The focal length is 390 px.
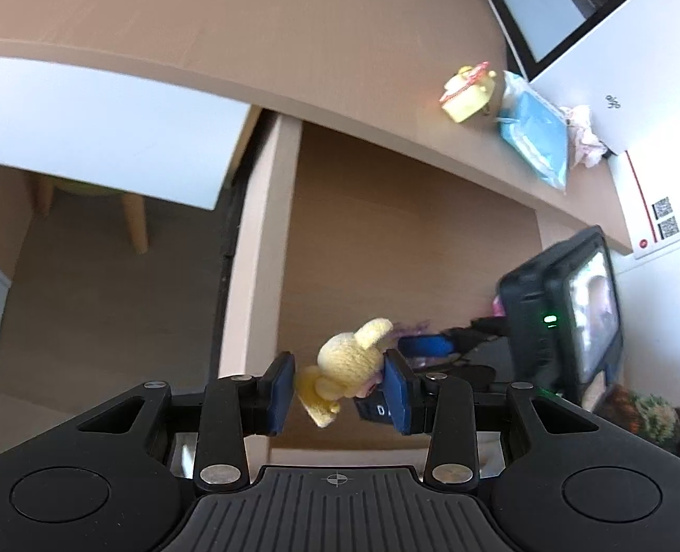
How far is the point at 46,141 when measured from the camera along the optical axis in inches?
9.85

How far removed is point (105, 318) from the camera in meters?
0.785

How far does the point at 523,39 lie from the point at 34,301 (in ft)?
3.427

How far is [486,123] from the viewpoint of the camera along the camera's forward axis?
31.3cm

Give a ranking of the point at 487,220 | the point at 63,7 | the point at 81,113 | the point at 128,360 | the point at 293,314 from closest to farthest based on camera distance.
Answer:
1. the point at 63,7
2. the point at 81,113
3. the point at 293,314
4. the point at 487,220
5. the point at 128,360

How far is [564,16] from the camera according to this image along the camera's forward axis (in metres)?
0.298

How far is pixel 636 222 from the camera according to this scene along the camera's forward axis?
15.40 inches

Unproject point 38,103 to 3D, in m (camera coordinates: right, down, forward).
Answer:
(-0.223, -0.125, 0.205)

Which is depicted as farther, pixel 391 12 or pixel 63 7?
pixel 391 12

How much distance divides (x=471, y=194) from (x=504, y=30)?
218 mm

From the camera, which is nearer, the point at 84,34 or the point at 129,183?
the point at 84,34

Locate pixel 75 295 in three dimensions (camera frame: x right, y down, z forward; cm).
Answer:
(-61.2, 4.9, 76.6)

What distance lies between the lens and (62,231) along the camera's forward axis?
0.783 meters

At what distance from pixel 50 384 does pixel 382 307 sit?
0.792m

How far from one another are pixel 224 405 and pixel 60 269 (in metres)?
0.928

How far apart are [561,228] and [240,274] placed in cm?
42.0

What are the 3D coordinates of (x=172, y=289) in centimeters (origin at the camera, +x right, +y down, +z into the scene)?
(-39.6, 3.5, 87.3)

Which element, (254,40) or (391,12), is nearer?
(254,40)

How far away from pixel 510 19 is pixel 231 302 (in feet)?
1.508

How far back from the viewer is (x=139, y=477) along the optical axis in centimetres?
5.6

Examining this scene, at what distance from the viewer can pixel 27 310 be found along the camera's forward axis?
697 millimetres

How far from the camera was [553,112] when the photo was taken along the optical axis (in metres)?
0.298

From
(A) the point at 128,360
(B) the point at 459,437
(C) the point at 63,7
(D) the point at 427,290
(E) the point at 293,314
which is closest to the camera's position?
(B) the point at 459,437
